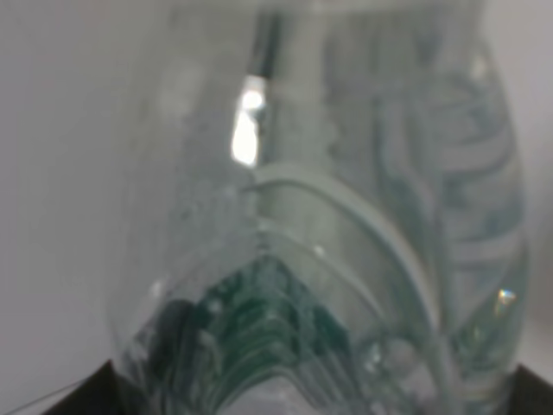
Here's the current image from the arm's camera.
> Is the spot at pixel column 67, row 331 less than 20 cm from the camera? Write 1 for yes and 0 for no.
0
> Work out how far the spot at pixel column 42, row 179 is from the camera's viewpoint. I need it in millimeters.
about 283 mm
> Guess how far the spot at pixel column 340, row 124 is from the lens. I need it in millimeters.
about 261 mm
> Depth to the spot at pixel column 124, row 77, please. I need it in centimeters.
about 26.9 cm
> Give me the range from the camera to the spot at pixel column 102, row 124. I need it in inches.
about 10.8 in
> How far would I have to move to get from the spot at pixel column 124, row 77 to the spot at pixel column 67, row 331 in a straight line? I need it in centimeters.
about 16.0 cm
